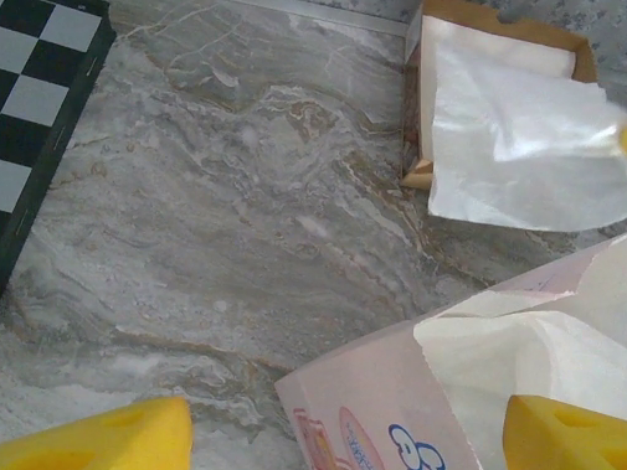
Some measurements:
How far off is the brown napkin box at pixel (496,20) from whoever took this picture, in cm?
About 54.7 centimeters.
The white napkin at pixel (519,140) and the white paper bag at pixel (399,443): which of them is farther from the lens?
The white napkin sits farther back.
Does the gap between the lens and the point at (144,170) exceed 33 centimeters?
Yes
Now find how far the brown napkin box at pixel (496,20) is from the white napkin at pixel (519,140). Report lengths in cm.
Roughly 23.6 centimeters.
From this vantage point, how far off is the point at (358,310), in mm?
The camera is 454 millimeters from the point at (358,310).
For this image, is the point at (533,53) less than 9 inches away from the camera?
No
